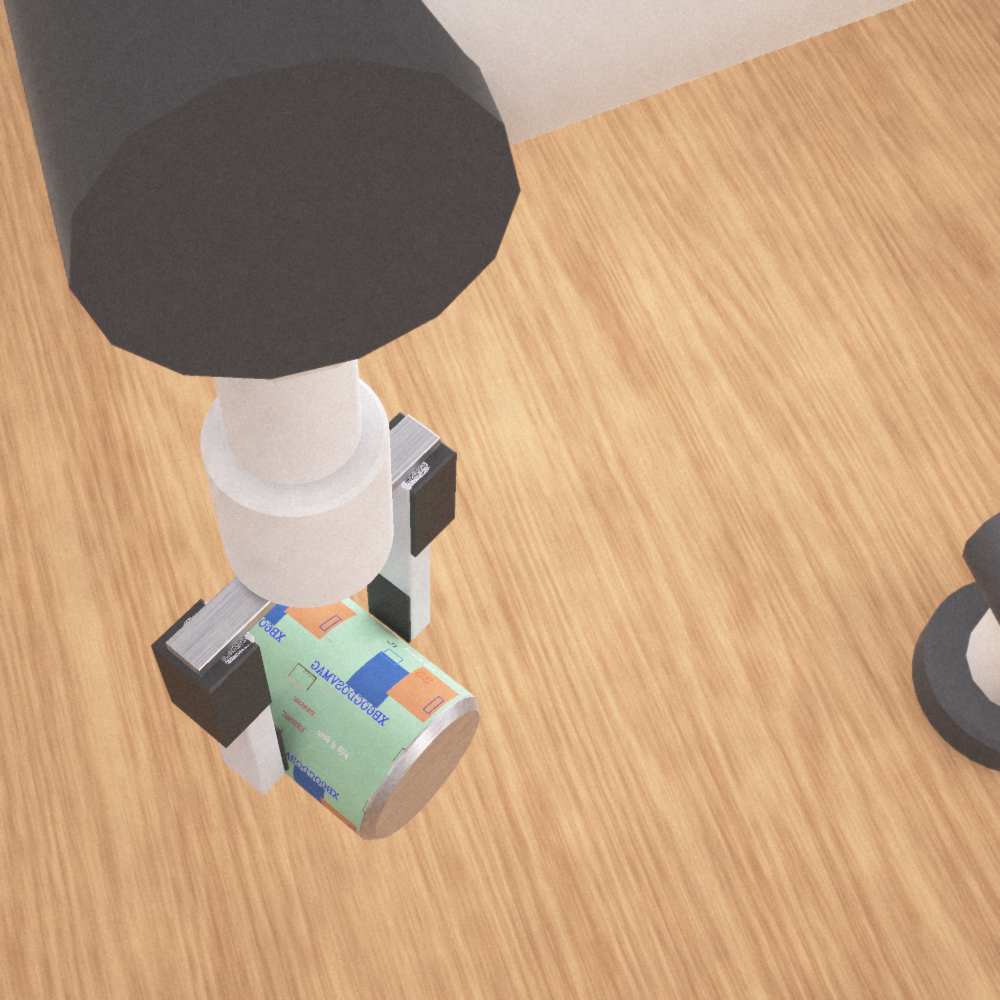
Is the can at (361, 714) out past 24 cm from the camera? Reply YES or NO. YES
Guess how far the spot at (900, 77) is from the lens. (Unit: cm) In camera coordinates, the spot at (900, 77) has a depth of 124.0 cm.
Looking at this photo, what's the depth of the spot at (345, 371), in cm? The spot at (345, 371) has a depth from the camera of 41.5 cm.
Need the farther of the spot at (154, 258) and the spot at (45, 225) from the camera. Comparing the spot at (45, 225) and the spot at (154, 258), the more distant object is the spot at (45, 225).
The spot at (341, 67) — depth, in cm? The picture puts the spot at (341, 67) at a depth of 27.2 cm.
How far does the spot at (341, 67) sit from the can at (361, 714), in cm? A straight line from the can at (361, 714) to the spot at (341, 67) would be 35.8 cm long.
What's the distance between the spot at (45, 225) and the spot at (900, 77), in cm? The estimated distance from the spot at (900, 77) to the spot at (45, 225) is 70.6 cm.
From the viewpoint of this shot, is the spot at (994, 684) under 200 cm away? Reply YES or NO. YES
